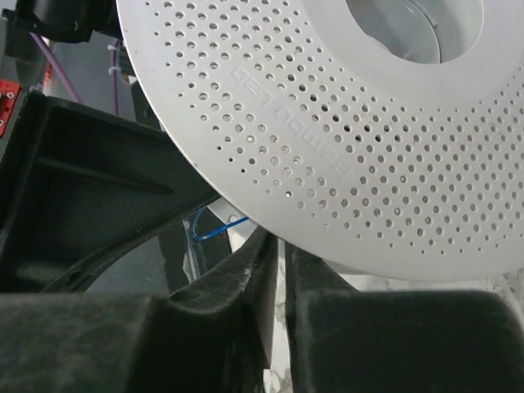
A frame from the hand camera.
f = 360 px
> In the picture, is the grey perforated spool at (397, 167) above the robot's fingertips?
yes
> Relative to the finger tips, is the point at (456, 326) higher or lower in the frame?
lower
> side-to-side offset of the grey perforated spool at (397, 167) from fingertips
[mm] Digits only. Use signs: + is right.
37
